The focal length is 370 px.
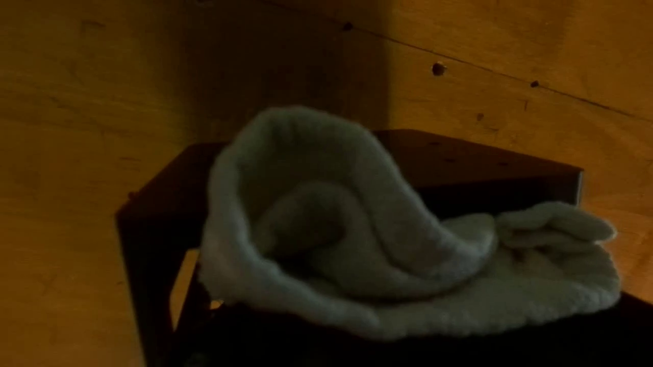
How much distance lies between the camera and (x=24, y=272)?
0.25 metres

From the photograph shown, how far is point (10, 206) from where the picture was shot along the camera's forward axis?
0.778ft

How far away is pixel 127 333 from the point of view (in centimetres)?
27.2

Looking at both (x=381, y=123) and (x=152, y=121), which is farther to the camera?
(x=381, y=123)

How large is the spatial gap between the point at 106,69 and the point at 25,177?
0.280 feet

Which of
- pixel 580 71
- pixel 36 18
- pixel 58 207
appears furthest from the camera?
pixel 580 71

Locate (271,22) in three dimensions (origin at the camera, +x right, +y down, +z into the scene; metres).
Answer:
(-0.036, -0.103, 0.237)

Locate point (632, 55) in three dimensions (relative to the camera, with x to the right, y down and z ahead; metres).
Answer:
(0.233, -0.100, 0.287)

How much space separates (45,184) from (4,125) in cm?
4.1

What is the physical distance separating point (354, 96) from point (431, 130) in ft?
0.21

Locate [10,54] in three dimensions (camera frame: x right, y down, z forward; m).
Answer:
(-0.184, -0.076, 0.217)

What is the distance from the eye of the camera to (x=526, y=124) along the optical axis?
286mm

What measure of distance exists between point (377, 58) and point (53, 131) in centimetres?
21.1

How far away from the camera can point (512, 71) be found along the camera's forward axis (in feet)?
0.90

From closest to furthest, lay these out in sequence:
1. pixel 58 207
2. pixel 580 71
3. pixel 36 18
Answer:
pixel 36 18, pixel 58 207, pixel 580 71

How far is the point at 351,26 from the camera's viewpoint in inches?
9.69

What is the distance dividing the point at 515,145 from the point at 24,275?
1.185 ft

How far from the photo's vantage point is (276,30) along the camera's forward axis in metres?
0.24

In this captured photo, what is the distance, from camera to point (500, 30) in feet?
0.87

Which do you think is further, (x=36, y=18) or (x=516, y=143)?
(x=516, y=143)

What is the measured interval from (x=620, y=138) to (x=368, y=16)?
23.1cm

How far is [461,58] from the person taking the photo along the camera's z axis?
0.867 ft

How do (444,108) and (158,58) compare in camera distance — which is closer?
(158,58)
